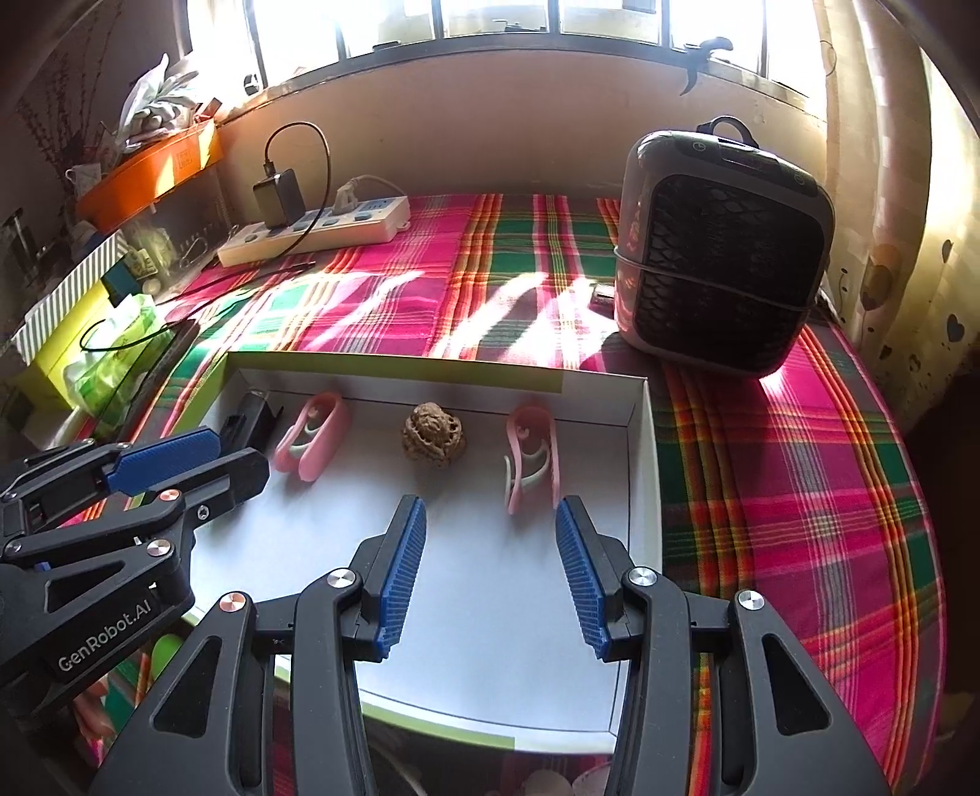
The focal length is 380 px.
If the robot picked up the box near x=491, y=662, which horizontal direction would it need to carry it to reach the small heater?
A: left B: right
B
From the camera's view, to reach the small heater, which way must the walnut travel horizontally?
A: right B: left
A
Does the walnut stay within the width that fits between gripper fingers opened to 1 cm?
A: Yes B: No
B
